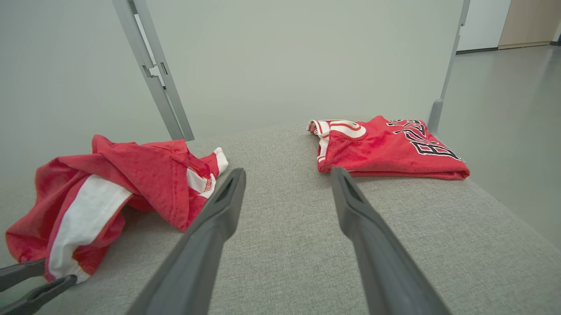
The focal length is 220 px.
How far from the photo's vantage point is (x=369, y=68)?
2.426 ft

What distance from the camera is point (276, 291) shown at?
0.612 ft

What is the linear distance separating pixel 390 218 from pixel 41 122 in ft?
3.284

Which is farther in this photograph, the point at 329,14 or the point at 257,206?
the point at 329,14

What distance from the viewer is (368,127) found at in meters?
0.339

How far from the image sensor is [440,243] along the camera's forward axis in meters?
0.205

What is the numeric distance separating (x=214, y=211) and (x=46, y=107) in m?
0.917

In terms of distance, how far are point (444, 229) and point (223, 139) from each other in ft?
1.273

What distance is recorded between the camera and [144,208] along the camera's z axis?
10.03 inches

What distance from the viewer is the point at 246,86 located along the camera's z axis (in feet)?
2.312

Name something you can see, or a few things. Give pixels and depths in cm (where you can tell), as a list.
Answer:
- grey metal post [151,69]: 63.9 cm
- tan wall [530,22]

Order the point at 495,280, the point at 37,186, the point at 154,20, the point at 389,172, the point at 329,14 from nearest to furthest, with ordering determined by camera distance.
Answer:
the point at 495,280 → the point at 37,186 → the point at 389,172 → the point at 154,20 → the point at 329,14

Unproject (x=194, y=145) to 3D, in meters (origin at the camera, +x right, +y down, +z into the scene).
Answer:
(-0.173, -0.023, 0.440)

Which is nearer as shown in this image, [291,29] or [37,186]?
[37,186]

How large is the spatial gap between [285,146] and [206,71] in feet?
1.429

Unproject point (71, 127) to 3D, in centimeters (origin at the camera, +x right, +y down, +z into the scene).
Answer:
(-68.3, -9.7, 68.3)

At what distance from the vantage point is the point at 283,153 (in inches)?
14.49

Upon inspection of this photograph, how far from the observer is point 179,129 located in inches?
29.37
